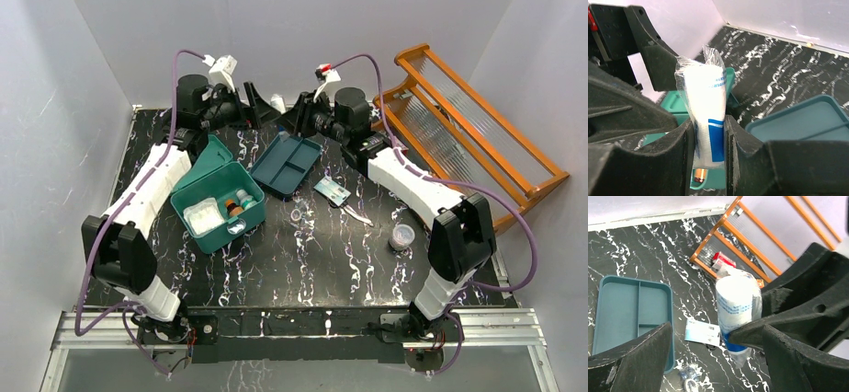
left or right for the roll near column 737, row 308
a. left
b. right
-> b.
